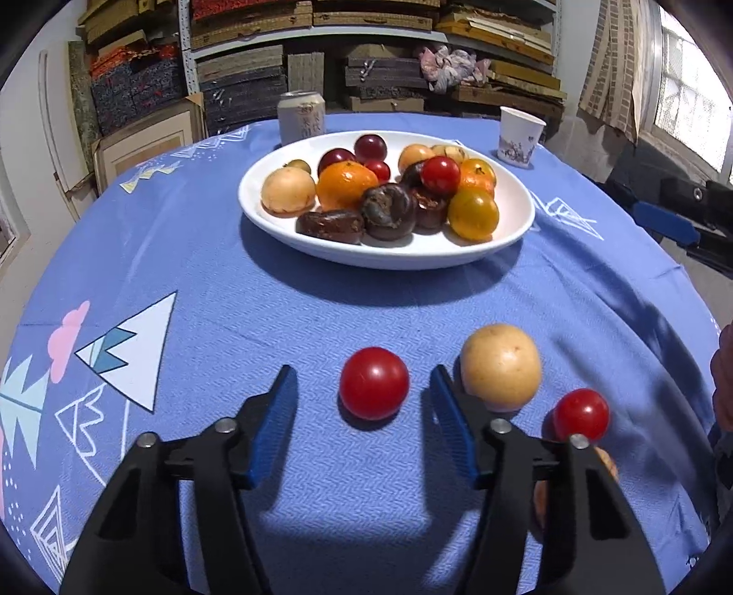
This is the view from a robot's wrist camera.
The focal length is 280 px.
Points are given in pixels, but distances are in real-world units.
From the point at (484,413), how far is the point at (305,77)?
1390 mm
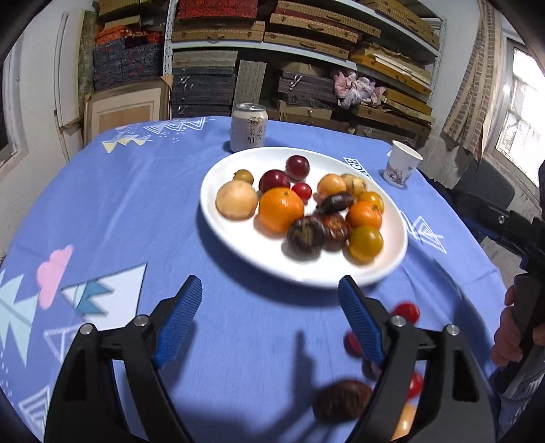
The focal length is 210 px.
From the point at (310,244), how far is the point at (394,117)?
1458 mm
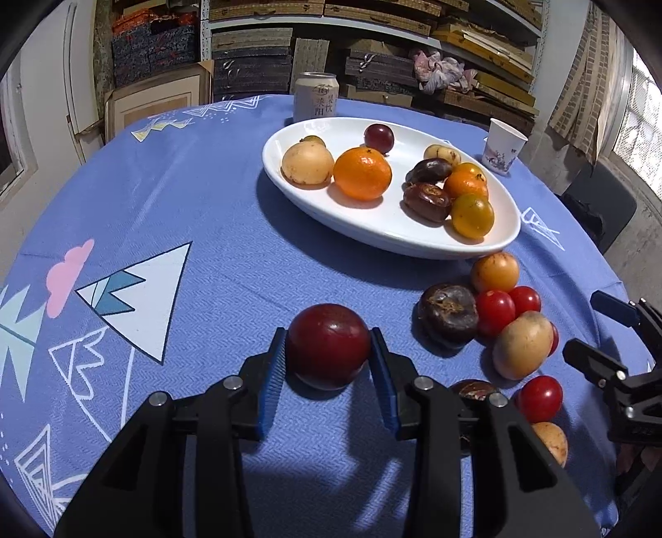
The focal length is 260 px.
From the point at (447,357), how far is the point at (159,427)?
145 mm
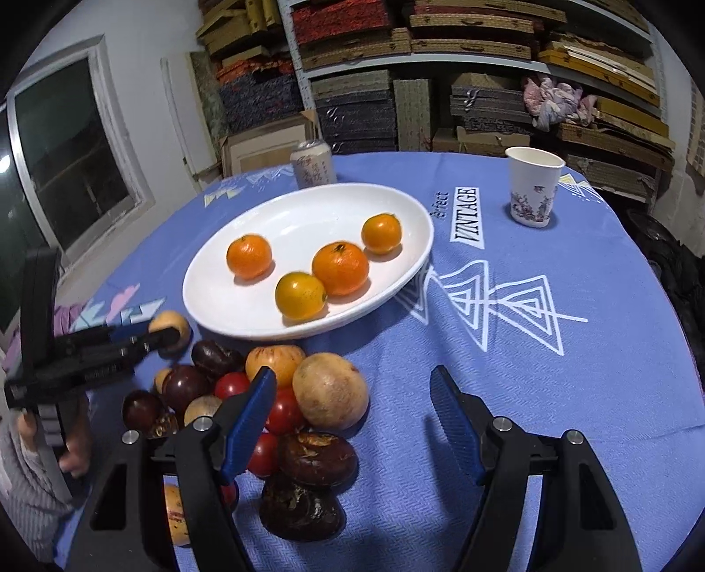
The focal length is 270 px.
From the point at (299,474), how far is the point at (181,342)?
178 mm
